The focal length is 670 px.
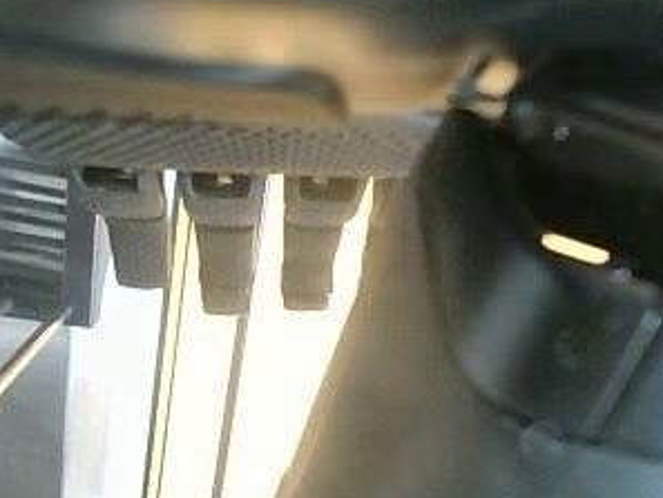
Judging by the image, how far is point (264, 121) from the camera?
7.1 centimetres

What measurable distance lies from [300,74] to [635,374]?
0.035 m

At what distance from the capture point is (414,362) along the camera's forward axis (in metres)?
0.055

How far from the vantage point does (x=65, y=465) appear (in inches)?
17.19

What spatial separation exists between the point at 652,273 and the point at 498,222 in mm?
13

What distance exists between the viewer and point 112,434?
0.474 metres

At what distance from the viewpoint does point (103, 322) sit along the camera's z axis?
46.2cm

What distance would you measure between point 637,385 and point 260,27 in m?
0.039

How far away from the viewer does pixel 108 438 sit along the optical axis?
18.45 inches

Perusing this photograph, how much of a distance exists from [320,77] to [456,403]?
29 millimetres

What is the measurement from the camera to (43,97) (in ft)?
0.218

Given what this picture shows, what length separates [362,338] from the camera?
0.060 m

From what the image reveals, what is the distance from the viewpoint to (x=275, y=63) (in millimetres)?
58

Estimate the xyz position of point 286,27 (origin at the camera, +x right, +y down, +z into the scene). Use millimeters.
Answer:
(-3, -16, 55)

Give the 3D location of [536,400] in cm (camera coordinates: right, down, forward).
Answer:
(1.6, 1.2, 5.1)

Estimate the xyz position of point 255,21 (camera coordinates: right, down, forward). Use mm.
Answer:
(-6, -17, 55)
